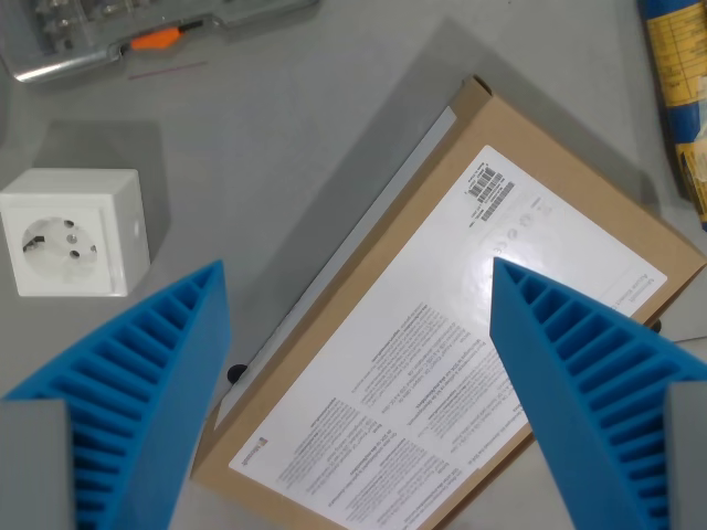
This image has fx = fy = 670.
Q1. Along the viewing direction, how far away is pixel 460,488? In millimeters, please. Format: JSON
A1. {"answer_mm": 423}

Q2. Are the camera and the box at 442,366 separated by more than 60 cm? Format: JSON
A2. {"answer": false}

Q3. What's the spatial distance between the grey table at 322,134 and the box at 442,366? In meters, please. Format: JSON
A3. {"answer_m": 0.150}

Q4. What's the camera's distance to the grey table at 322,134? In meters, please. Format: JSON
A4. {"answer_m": 0.386}

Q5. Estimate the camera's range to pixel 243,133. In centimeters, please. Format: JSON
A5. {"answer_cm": 38.5}

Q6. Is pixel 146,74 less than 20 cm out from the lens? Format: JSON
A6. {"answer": false}

